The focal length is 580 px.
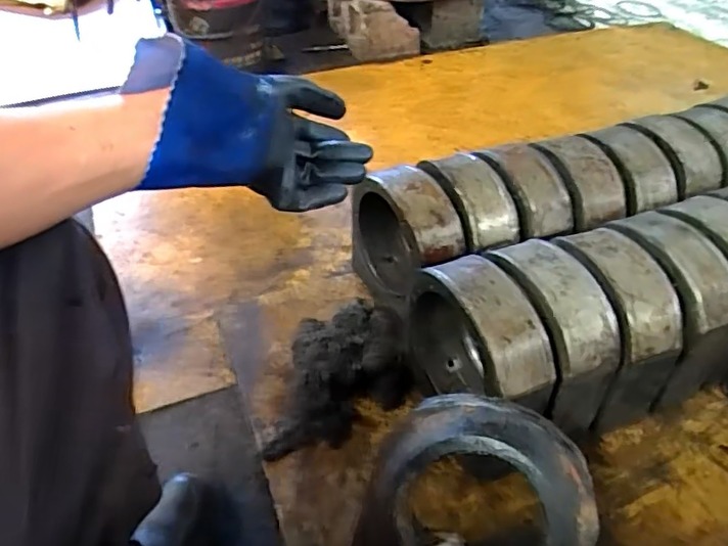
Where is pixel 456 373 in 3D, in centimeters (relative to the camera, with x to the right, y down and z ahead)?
(13.5, 14.7, 85.0)

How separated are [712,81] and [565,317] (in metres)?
1.390

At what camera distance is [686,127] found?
1.031 m

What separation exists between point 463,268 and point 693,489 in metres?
0.429

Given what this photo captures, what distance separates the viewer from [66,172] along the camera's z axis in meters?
0.374

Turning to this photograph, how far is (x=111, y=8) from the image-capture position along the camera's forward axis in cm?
219.0

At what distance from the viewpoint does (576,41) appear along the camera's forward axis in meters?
2.023

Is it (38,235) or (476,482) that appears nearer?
(38,235)

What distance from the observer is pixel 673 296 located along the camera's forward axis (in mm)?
728

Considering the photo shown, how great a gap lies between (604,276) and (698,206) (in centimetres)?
24.9

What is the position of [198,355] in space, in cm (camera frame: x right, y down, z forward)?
(-27.2, 13.5, 95.9)

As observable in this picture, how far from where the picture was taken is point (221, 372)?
0.934m

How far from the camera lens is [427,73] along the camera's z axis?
1.793 metres

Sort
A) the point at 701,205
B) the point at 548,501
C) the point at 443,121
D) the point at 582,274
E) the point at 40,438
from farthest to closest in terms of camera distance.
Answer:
the point at 443,121, the point at 701,205, the point at 582,274, the point at 548,501, the point at 40,438

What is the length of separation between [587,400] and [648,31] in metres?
1.876

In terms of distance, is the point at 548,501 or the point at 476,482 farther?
the point at 476,482

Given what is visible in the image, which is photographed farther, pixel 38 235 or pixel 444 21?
pixel 444 21

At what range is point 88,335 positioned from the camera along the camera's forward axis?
401 mm

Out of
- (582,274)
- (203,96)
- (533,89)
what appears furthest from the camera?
(533,89)

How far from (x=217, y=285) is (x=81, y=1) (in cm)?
176.5

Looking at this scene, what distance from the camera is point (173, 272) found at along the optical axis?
112.8cm

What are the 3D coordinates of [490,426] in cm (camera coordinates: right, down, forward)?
(12.5, 15.2, 57.5)

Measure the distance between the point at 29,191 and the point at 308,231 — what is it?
85.6 centimetres
